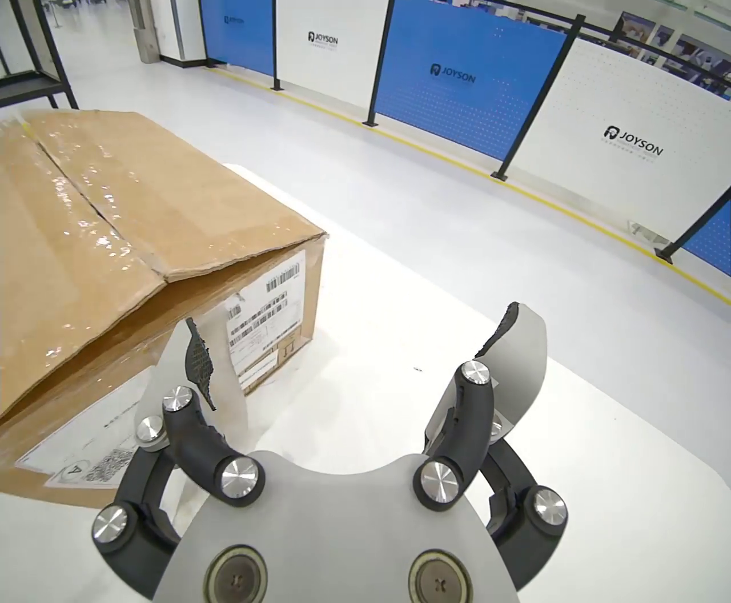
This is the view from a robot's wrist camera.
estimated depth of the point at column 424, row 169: 231 centimeters.
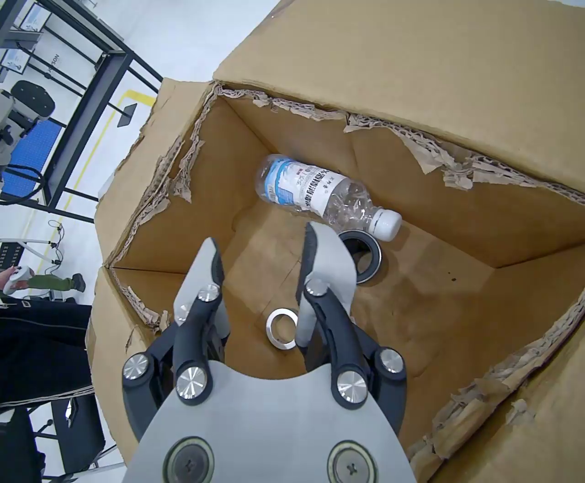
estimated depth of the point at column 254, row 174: 33 centimeters.
